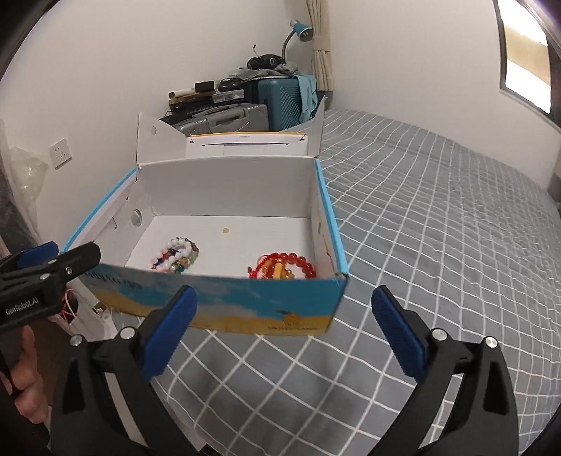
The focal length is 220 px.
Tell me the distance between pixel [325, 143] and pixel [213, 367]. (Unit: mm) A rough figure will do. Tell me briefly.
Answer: Estimated: 787 millimeters.
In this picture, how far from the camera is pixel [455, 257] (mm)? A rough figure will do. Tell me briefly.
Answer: About 310 millimeters.
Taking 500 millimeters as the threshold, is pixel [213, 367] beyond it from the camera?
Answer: No
